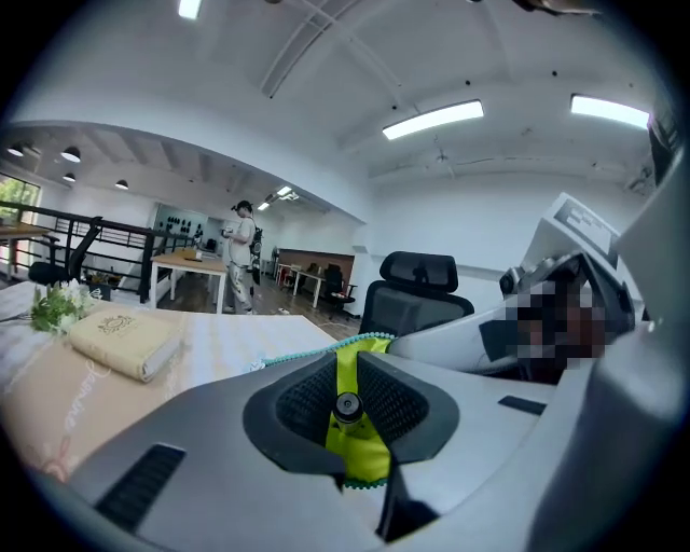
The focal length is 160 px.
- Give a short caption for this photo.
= Gripper holding a yellow-green item in an office
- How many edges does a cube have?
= A cube has twelve edges.
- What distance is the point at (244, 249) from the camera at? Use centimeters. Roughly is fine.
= 193
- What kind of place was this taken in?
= A large, open office or workshop
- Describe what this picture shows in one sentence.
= A fisheye view shows a grey gripper with black jaws around a bright yellow-green item with a teal edge, beside a table with a cream book and white flowers, while a person stands in the background of a large white room.
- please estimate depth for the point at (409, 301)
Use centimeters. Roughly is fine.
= 73
